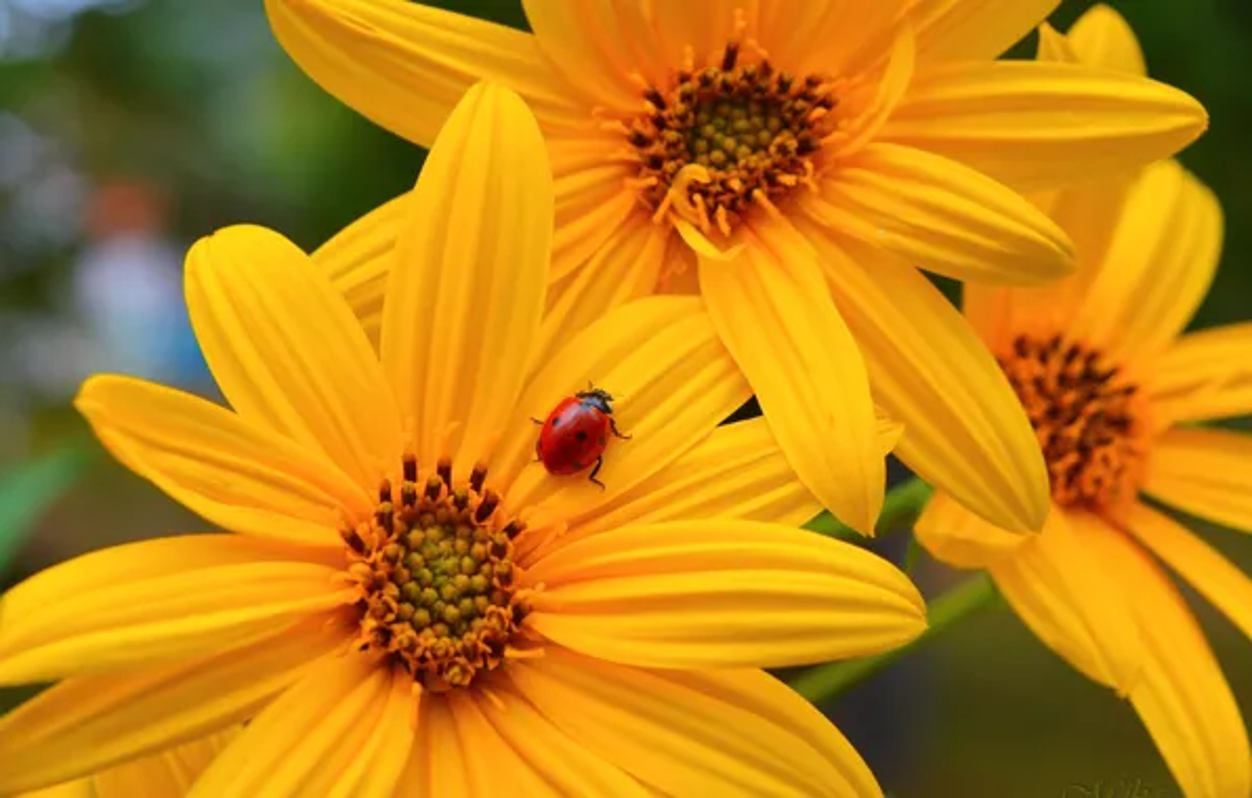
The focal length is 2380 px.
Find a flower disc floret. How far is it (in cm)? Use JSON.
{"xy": [437, 576], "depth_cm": 18.5}
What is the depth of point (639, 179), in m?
0.20
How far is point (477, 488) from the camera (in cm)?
18.6
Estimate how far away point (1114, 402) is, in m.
0.23
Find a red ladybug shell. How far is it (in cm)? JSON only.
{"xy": [576, 433], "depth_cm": 17.5}
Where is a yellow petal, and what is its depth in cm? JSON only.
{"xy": [719, 595], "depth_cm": 17.2}
